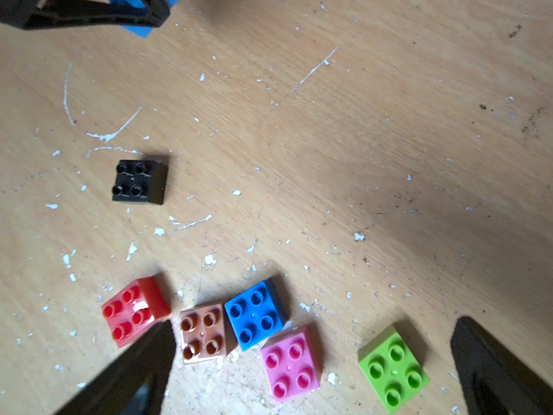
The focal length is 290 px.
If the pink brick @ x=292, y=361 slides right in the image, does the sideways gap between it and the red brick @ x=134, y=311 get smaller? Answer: no
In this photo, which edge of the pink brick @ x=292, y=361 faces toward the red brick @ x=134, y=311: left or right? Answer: left
